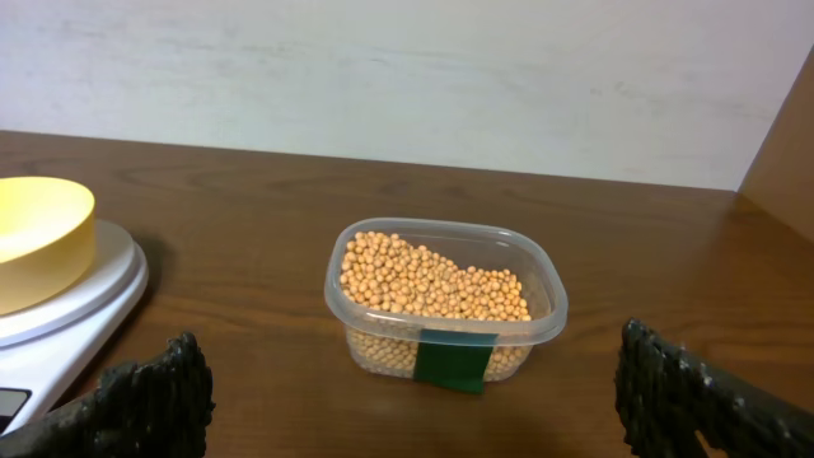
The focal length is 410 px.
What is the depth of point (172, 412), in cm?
8.3
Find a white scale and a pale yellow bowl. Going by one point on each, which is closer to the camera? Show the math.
White scale: pixel (55, 332), depth ≈ 26.8 cm
Pale yellow bowl: pixel (46, 204), depth ≈ 30.8 cm
Depths: 26.8 < 30.8
Closer: white scale
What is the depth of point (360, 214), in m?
0.479
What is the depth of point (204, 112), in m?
0.573
